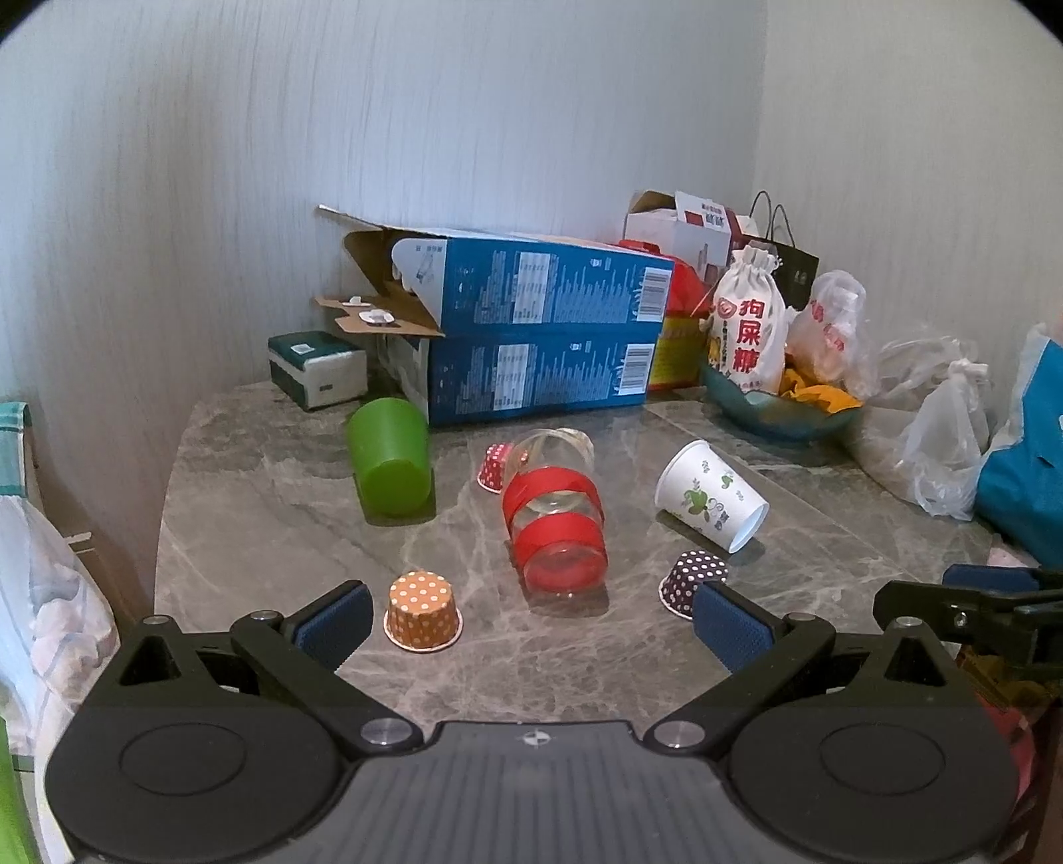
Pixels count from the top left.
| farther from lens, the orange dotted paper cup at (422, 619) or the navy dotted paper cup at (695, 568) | The navy dotted paper cup |
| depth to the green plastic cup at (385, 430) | 15 inches |
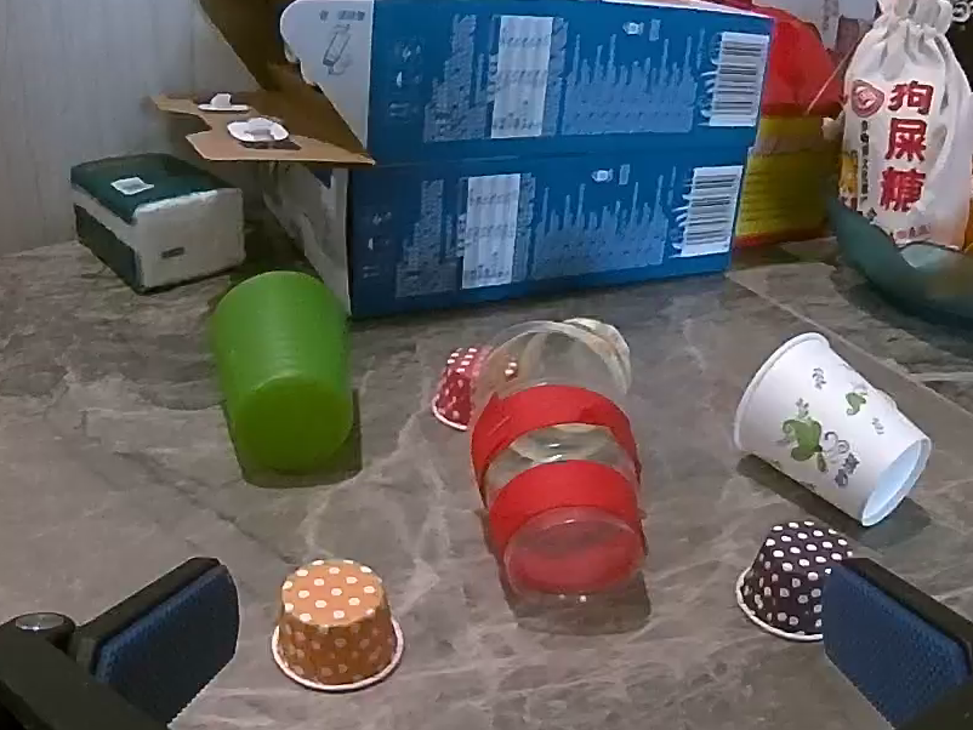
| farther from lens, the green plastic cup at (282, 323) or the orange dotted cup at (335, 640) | The green plastic cup |
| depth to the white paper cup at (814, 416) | 16 inches |
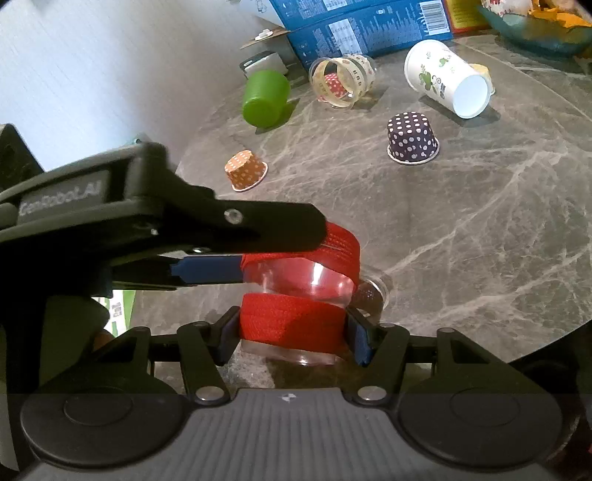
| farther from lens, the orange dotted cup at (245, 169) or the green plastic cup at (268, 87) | The green plastic cup |
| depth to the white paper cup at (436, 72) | 8 inches |
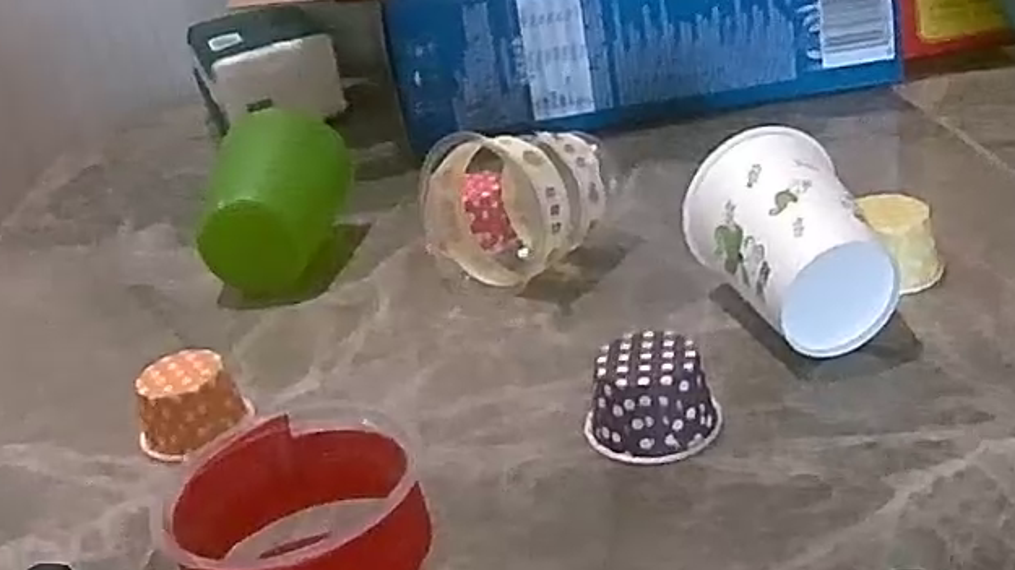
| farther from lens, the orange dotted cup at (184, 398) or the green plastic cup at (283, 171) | The green plastic cup |
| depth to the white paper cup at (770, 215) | 18 inches |
